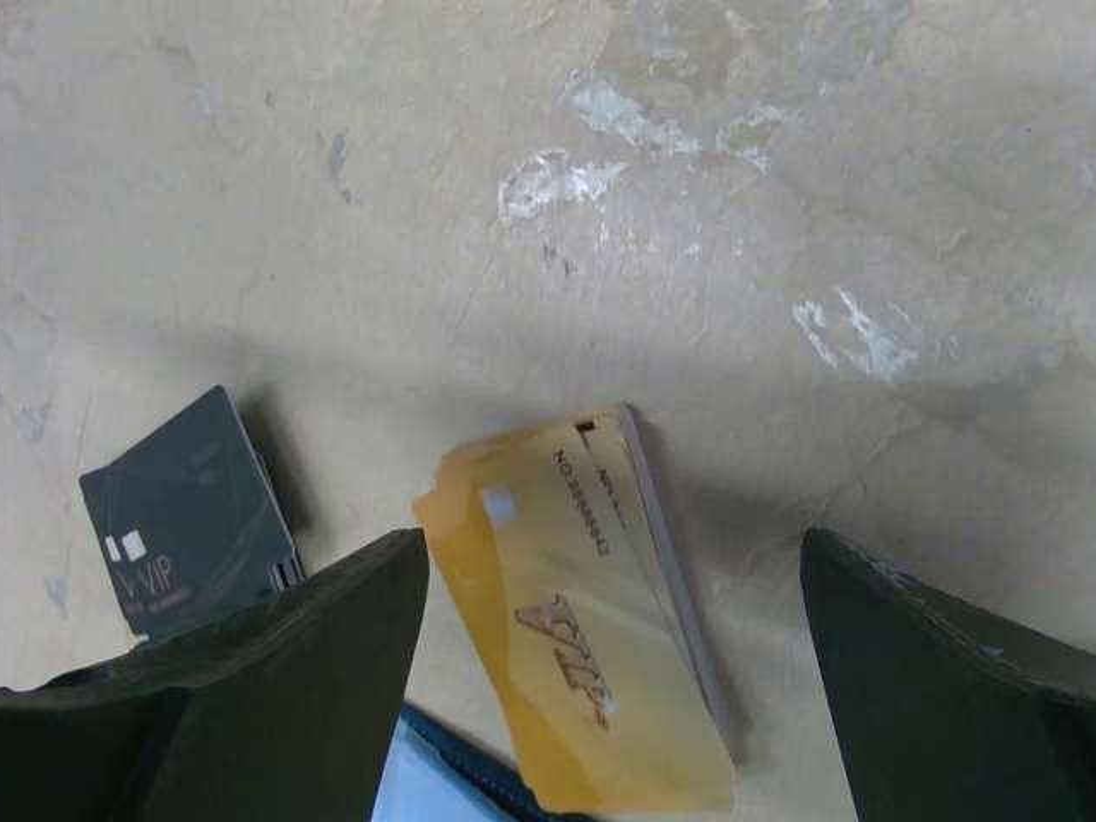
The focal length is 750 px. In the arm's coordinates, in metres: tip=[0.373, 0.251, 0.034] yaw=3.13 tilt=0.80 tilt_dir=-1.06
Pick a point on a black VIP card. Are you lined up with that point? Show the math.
Black VIP card: pixel (196, 543)
Spot straight below the gripper: (639, 535)
Offset right in the image ~ -0.152 m
Offset up in the image ~ -0.023 m
Image right, in the arm's axes = (cos(yaw), sin(yaw)) = (cos(3.13), sin(3.13)) = (-1.000, 0.012)
Image up, in the arm's axes = (-sin(yaw), cos(yaw)) = (-0.012, -1.000)
Move = offset right * image right + offset up * image up = -0.152 * (-1.000, 0.012) + (-0.023) * (-0.012, -1.000) = (0.152, 0.021) m
Target = tip + move = (0.373, 0.251) + (0.152, 0.021) = (0.525, 0.272) m
Distance to move = sqrt(0.152**2 + 0.021**2) = 0.153 m
Lined up (within 0.02 m)? 0.153 >= 0.02, so no
